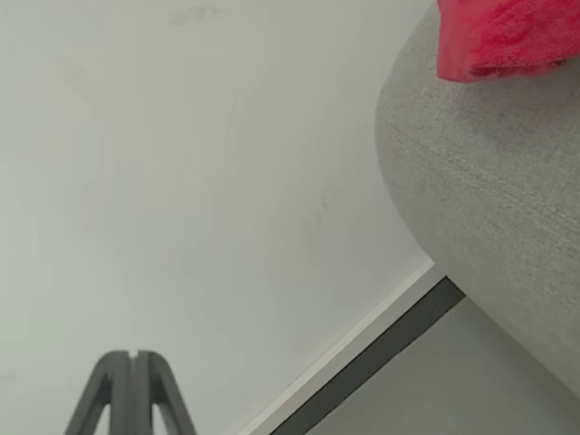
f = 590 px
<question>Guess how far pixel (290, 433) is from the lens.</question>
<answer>28.7in</answer>
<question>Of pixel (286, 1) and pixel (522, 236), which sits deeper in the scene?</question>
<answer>pixel (286, 1)</answer>
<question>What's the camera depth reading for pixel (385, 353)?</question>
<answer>28.4in</answer>
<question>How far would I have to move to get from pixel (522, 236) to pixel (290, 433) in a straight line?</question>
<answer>19.9in</answer>
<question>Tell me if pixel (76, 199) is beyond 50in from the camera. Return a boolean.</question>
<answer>false</answer>
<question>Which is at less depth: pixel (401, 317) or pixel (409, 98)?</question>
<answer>pixel (409, 98)</answer>
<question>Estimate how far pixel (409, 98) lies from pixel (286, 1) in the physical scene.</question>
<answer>7.4in</answer>
